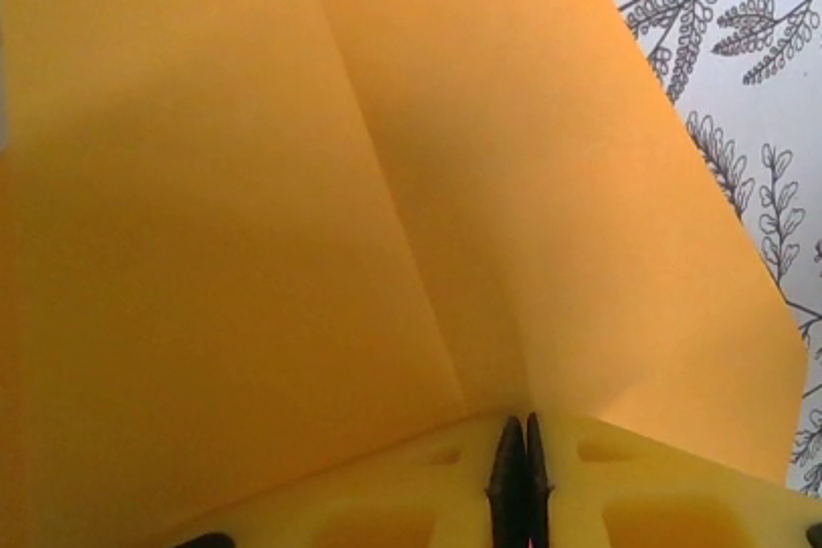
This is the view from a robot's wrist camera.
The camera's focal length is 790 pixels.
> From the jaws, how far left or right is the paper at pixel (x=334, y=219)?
left 18 mm
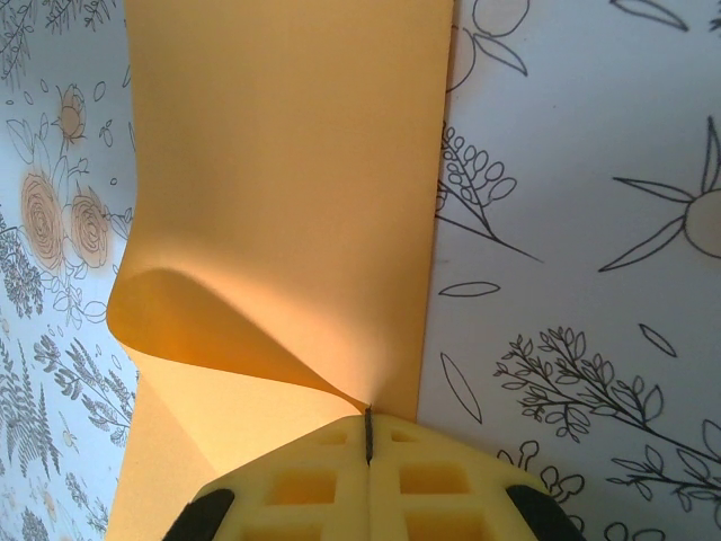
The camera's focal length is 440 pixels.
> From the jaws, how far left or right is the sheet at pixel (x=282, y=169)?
left 19 mm
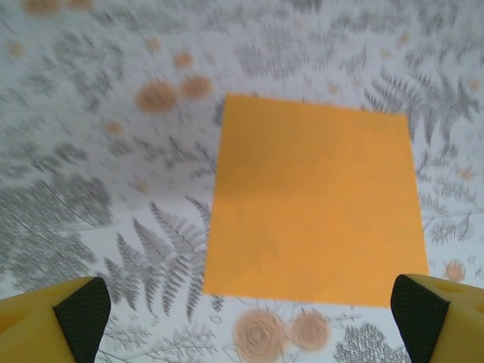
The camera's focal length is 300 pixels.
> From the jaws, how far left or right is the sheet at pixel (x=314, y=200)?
right 62 mm
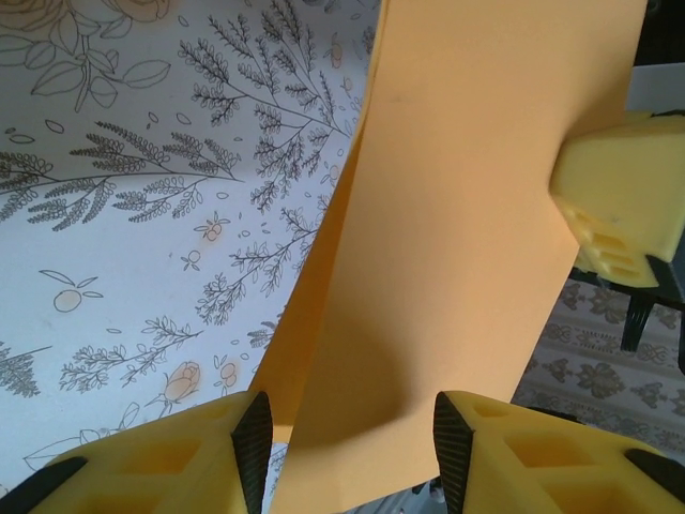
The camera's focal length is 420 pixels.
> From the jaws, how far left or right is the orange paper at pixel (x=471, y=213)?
right 26 mm
